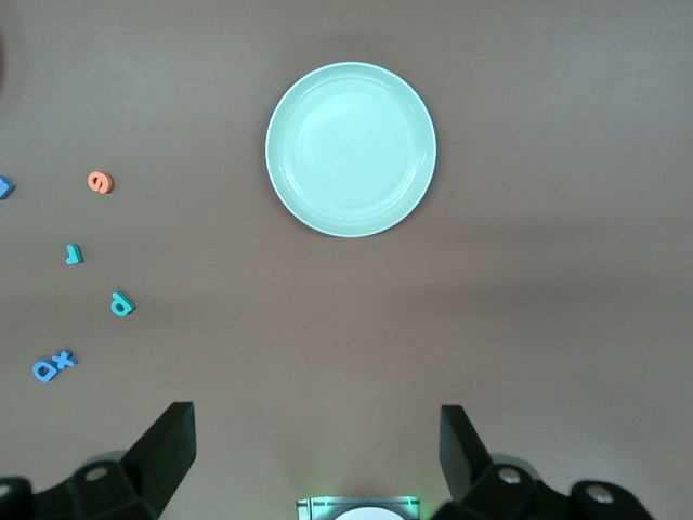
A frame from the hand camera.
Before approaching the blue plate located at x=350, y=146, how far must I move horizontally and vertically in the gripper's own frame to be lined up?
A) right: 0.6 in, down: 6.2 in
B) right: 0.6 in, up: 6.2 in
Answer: B) right: 0.6 in, up: 6.2 in
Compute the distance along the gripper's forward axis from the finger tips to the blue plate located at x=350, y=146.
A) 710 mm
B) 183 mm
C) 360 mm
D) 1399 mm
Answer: C) 360 mm
